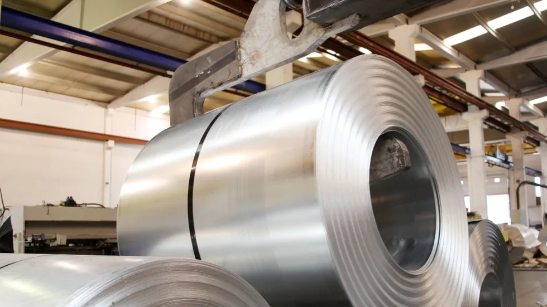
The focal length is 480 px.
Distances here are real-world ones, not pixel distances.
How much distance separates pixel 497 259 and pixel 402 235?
2.00ft

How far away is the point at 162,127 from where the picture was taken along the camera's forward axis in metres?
11.6

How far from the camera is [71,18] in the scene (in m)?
6.39

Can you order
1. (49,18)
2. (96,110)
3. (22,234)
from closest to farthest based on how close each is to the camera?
(22,234) < (49,18) < (96,110)

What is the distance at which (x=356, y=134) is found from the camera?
3.52 feet

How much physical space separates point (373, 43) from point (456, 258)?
4.99 meters

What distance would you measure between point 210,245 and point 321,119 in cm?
40

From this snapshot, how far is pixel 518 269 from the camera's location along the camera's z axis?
7.22 m

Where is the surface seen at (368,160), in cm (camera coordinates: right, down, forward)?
(22, 2, 109)

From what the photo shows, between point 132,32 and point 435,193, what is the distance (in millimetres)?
6808

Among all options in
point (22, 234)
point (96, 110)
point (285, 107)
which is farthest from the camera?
point (96, 110)

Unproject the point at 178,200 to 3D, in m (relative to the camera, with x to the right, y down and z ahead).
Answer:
(-0.24, 0.12, 1.21)

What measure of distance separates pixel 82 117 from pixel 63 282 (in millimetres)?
10624

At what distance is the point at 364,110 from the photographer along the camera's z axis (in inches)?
43.8

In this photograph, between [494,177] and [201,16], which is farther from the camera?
[494,177]

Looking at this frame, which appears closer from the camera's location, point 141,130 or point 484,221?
point 484,221

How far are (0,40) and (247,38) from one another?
760 centimetres

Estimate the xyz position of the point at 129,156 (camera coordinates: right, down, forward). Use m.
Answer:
(-3.35, 0.07, 11.25)

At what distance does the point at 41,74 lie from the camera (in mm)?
9265

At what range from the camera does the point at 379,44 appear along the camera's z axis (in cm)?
612

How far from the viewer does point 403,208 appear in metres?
1.49

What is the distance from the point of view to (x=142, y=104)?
11.4 metres

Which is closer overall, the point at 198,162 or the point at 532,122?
the point at 198,162
